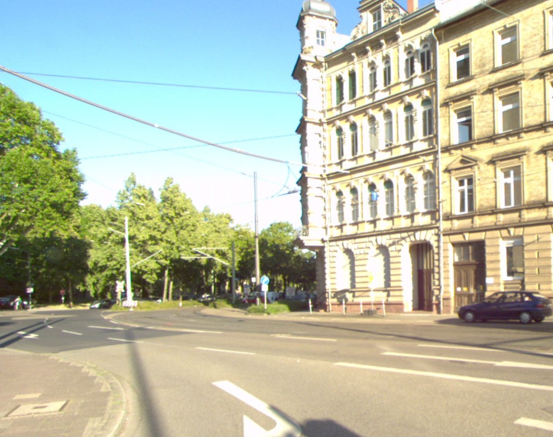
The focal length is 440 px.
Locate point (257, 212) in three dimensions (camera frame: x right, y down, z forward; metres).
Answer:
(-1.02, -0.37, 36.33)

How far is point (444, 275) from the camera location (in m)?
22.7

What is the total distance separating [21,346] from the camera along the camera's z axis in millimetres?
18501

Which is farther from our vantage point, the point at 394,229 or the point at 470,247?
the point at 394,229

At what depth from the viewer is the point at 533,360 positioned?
7829mm

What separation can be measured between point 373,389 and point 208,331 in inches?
554

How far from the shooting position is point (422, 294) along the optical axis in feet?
82.6

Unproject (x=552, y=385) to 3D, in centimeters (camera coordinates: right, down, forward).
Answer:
(427, 256, 580)

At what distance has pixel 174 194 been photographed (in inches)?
2621

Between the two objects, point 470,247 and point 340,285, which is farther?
point 340,285

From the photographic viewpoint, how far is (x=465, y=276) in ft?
72.0

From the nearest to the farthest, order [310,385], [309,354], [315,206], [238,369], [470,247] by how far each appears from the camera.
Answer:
[310,385] → [238,369] → [309,354] → [470,247] → [315,206]

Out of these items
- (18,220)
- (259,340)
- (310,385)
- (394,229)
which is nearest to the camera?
(310,385)

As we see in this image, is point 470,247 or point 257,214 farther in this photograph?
point 257,214

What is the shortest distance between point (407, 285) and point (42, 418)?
21.2m

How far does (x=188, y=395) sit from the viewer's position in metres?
7.77

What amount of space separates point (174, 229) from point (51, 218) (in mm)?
13984

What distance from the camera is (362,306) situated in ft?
83.5

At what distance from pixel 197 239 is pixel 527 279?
50.2 metres

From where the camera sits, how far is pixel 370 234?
2713 centimetres

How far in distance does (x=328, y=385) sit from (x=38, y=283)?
81352mm

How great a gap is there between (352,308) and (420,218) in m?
7.51

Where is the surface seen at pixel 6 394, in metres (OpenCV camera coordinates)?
(-4.31, 3.01, 8.63)
